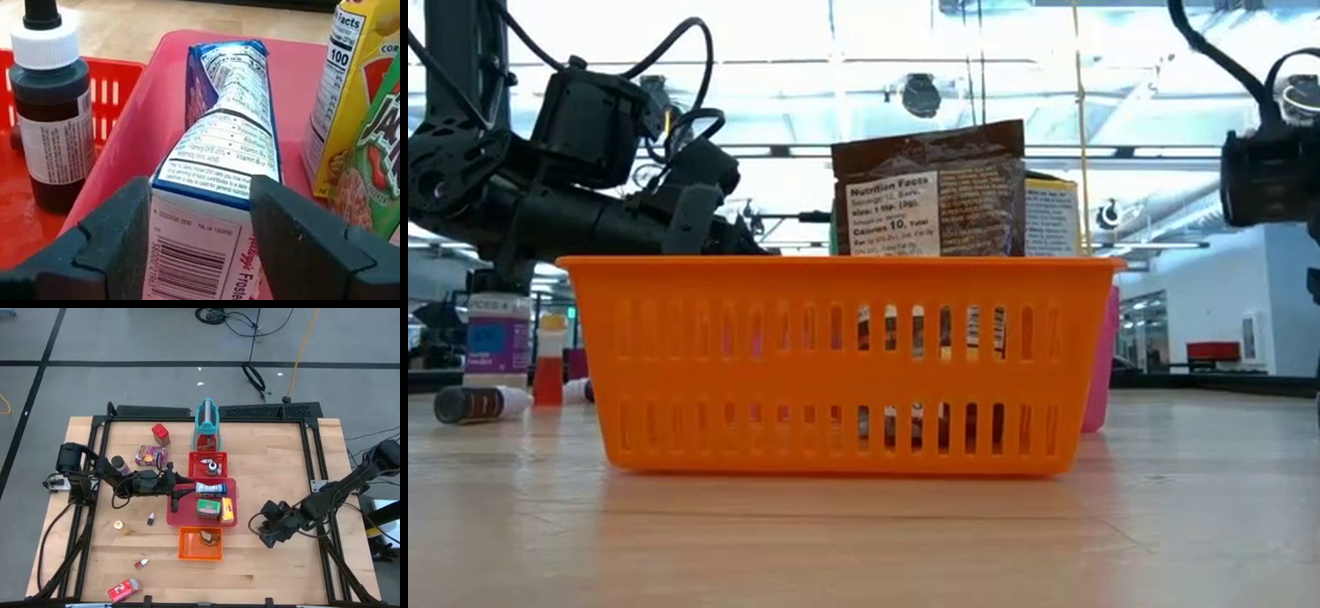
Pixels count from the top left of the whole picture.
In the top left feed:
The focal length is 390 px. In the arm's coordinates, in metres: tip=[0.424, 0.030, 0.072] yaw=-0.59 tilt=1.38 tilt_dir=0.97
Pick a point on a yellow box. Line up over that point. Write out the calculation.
Yellow box: pixel (361, 57)
Going straight down, the gripper lands at: (193, 226)
Error right in the picture ~ 0.079 m
Error up in the picture ~ 0.078 m
Picture right, in the arm's axes = (cos(yaw), sin(yaw)) = (cos(-0.59), sin(-0.59)) = (0.831, -0.556)
Picture up, in the arm's axes = (-sin(yaw), cos(yaw)) = (0.556, 0.831)
Move = error right * picture right + error up * picture up = 0.079 * (0.831, -0.556) + 0.078 * (0.556, 0.831) = (0.109, 0.021) m
Target = tip + move = (0.424, 0.030) + (0.109, 0.021) = (0.533, 0.051) m
Length of the move = sqrt(0.109**2 + 0.021**2) = 0.111 m
Lined up already (within 0.02 m)? 0.111 >= 0.02, so no
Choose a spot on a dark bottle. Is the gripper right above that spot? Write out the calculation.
Dark bottle: pixel (51, 107)
Going straight down, the gripper lands at: (193, 226)
Error right in the picture ~ -0.055 m
Error up in the picture ~ 0.056 m
Picture right, in the arm's axes = (cos(yaw), sin(yaw)) = (cos(-0.59), sin(-0.59)) = (0.831, -0.556)
Picture up, in the arm's axes = (-sin(yaw), cos(yaw)) = (0.556, 0.831)
Move = error right * picture right + error up * picture up = -0.055 * (0.831, -0.556) + 0.056 * (0.556, 0.831) = (-0.015, 0.077) m
Target = tip + move = (0.424, 0.030) + (-0.015, 0.077) = (0.409, 0.107) m
Length of the move = sqrt((-0.015)**2 + 0.077**2) = 0.078 m
Lined up (within 0.02 m)? 0.078 >= 0.02, so no
